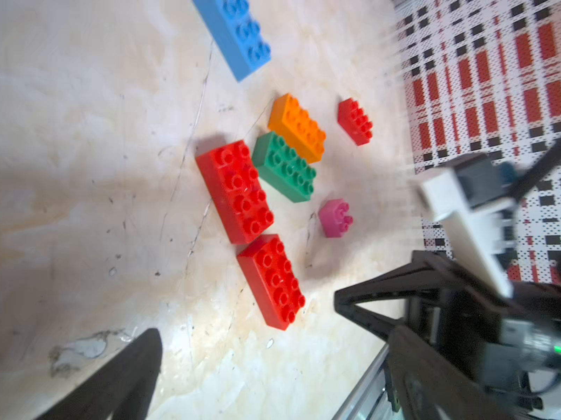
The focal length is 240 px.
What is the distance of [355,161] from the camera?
35.2 cm

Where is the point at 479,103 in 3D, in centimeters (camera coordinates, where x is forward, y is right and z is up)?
(57.9, 47.9, 24.1)

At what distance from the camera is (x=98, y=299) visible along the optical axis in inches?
4.47

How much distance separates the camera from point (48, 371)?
99 mm

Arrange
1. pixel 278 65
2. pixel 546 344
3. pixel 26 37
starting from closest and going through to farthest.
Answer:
pixel 26 37 → pixel 546 344 → pixel 278 65

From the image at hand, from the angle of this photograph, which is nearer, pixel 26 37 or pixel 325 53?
pixel 26 37

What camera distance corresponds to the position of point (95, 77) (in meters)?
0.12

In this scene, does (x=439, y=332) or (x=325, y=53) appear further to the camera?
(x=325, y=53)

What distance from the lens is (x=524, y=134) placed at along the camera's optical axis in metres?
0.53

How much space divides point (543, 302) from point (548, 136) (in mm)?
560

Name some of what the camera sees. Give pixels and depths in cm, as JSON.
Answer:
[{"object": "pink square brick", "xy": [336, 218], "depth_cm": 25.9}]

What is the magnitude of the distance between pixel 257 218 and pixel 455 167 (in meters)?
0.14

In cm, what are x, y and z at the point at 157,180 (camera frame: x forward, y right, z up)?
(14.0, -7.4, 1.6)

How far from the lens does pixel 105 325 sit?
4.51 inches

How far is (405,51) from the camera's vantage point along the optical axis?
0.67m

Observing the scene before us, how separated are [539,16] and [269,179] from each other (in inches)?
28.92

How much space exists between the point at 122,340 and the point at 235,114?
0.16m

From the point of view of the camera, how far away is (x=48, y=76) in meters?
0.11
